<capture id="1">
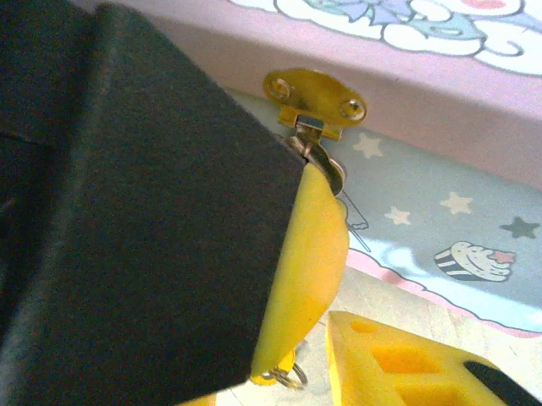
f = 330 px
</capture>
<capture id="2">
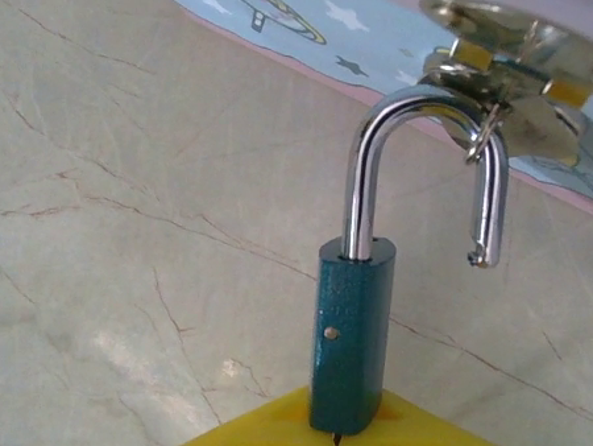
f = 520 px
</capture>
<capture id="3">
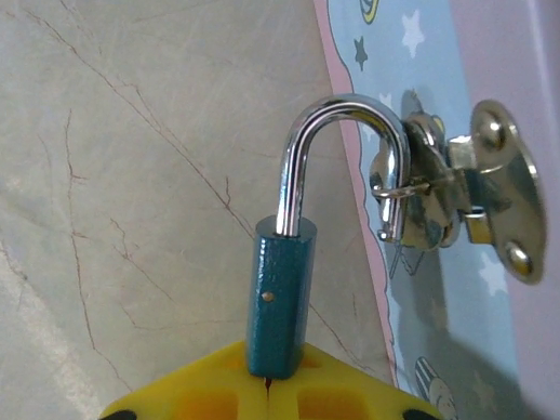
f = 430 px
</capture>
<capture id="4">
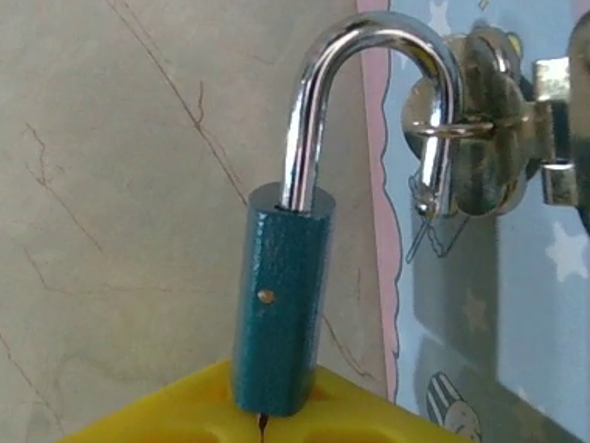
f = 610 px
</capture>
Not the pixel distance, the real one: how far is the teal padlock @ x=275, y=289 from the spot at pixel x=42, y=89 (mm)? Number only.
61
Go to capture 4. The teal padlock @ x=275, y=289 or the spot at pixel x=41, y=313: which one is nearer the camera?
teal padlock @ x=275, y=289
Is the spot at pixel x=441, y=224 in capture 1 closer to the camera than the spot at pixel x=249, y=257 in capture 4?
no
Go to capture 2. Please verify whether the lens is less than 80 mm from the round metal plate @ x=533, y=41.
yes
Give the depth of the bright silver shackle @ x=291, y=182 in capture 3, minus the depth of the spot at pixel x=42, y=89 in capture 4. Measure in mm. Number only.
-31
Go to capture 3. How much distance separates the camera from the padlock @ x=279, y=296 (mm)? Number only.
70
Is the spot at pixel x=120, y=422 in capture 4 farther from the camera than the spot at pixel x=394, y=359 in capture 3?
no
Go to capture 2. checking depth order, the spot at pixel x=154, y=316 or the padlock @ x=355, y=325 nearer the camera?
padlock @ x=355, y=325
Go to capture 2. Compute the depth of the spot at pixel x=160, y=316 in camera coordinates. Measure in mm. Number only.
125
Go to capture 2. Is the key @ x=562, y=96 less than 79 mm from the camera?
yes
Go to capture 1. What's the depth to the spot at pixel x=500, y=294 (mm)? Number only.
95
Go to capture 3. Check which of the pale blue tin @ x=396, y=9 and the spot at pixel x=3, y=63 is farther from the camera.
spot at pixel x=3, y=63
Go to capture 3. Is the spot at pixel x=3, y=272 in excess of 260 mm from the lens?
no
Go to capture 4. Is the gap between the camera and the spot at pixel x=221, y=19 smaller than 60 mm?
no
